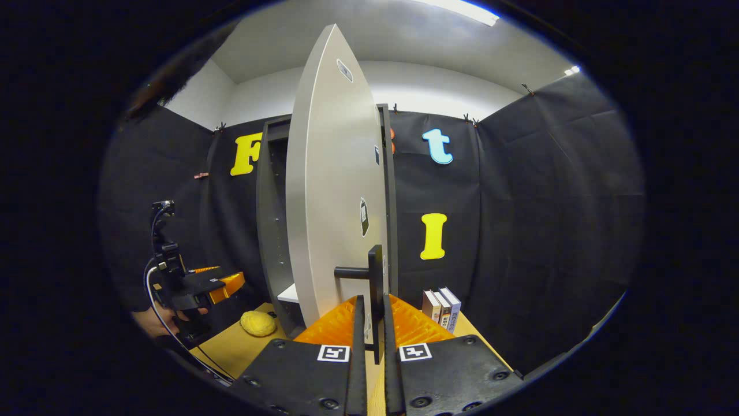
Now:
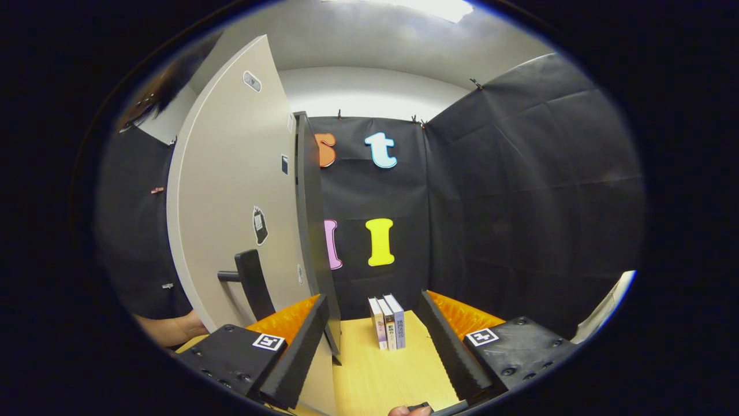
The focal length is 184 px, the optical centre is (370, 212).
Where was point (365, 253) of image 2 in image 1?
[419, 246]
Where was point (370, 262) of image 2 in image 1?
[422, 256]
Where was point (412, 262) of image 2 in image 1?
[460, 257]
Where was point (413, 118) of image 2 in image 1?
[465, 116]
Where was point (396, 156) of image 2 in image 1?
[452, 153]
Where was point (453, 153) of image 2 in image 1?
[506, 155]
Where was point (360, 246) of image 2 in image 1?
[414, 239]
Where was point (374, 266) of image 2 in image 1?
[425, 259]
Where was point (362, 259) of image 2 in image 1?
[415, 252]
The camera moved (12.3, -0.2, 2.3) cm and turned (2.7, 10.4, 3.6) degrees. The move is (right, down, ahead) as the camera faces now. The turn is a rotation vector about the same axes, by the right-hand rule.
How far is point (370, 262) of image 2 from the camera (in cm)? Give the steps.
In image 1: (422, 256)
Lens distortion: too large to triangulate
Estimated depth ≈ 92.7 cm
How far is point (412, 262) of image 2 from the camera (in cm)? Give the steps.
In image 1: (460, 257)
Lens distortion: too large to triangulate
Estimated depth ≈ 97.6 cm
